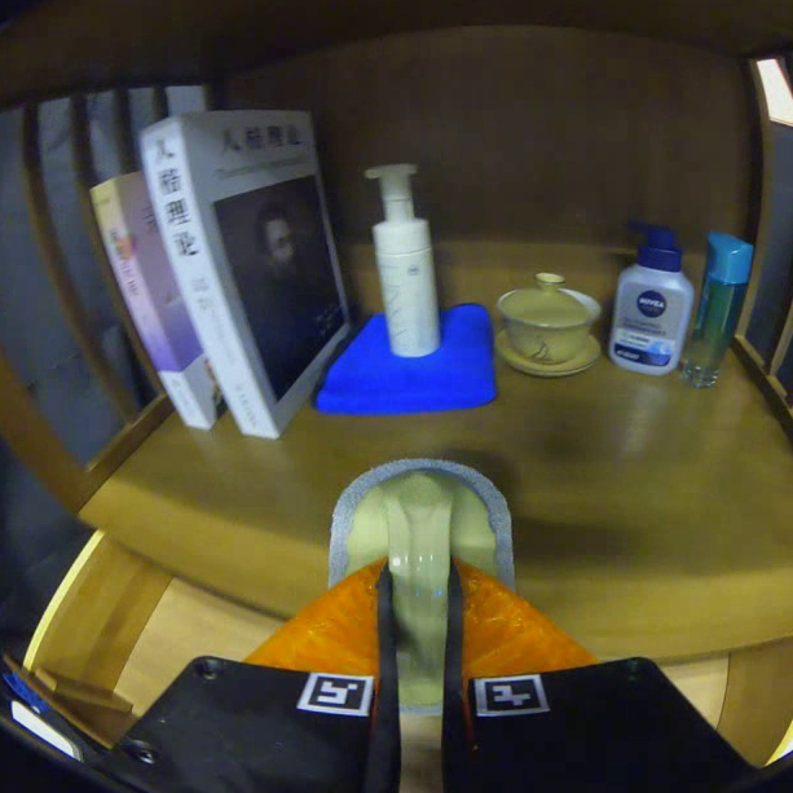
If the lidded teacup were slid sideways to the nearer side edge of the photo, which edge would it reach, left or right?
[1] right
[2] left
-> 1
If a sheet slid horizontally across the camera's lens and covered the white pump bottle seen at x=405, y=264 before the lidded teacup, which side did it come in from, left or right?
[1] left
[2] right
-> 1
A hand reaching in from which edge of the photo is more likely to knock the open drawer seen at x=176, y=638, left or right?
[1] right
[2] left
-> 2
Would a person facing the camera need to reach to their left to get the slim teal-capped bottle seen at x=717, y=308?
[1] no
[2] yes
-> 2
